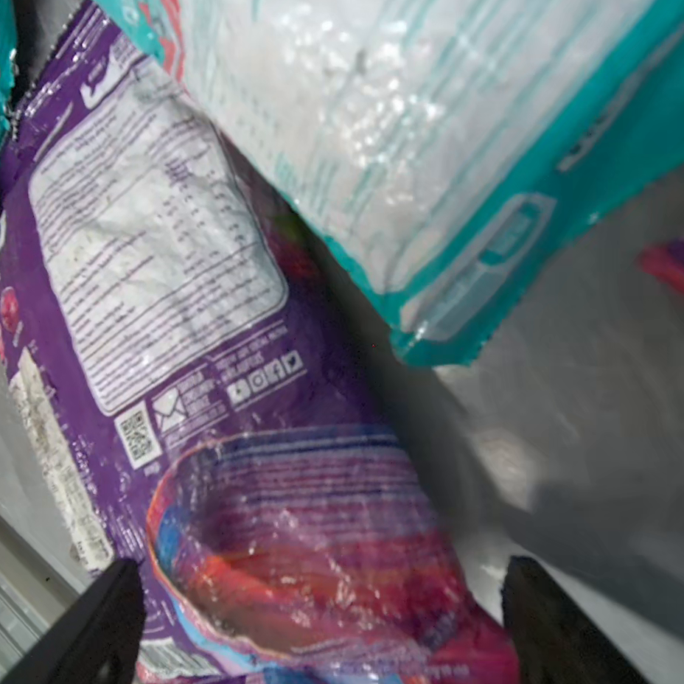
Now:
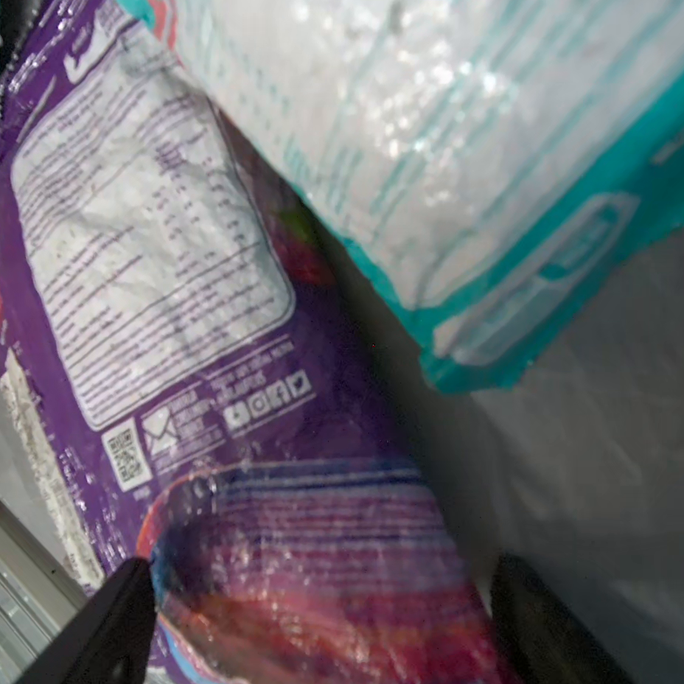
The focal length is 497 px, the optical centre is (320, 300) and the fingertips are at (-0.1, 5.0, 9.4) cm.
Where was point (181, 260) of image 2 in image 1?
[189, 259]
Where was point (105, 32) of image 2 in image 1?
[118, 65]
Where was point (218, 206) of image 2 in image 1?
[221, 212]
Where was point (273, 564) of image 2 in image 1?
[271, 521]
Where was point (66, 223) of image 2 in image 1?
[83, 231]
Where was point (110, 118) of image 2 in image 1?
[123, 138]
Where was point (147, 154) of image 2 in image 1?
[157, 168]
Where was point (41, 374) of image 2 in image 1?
[56, 367]
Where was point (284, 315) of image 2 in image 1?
[279, 303]
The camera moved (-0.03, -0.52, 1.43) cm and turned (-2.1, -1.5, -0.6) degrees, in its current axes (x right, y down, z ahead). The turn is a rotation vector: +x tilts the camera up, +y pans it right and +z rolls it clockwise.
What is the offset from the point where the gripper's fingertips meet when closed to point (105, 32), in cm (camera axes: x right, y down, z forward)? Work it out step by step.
Same point in image 1: (118, 65)
Lens distortion: small
Without the rotation = (118, 65) rotated by (2.1, 1.5, 0.6) degrees = (132, 43)
Parallax in x = 132 - 105 = 27 px
Pixels from centre = 132 - 320 = -188 px
Depth = (focal length * move right - pixels from centre * move ahead) / parallax = (497 * (-0.03) - (-188) * 1.43) / 27 = (-14.91 - (-268.84)) / 27 = 253.93 / 27 = 9.4 cm
Right of the camera ~ -4.1 cm
Down from the camera ~ -4.7 cm
Offset = (right, down, depth) - fingertips = (-4.1, -4.7, 9.4) - (-0.1, 5.0, 9.4) = (-4.0, -9.7, 0.0) cm
Between the fingers? no
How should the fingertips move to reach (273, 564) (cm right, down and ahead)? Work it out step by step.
Same point in image 1: (271, 521)
Lens distortion: small
Without the rotation = (271, 521) rotated by (2.1, 1.5, 0.6) degrees = (283, 499)
Parallax in y = 499 - 564 = -65 px
Pixels from centre = 499 - 300 = 199 px
Depth = (focal length * move down - pixels from centre * move ahead) / parallax = (497 * (-0.52) - 199 * 1.43) / (-65) = (-258.44 - 284.57) / (-65) = -543.01 / (-65) = 8.4 cm
Right of the camera ~ -0.8 cm
Down from the camera ~ 4.2 cm
Offset = (right, down, depth) - fingertips = (-0.8, 4.2, 8.4) - (-0.1, 5.0, 9.4) = (-0.7, -0.8, -1.0) cm
Between the fingers? maybe
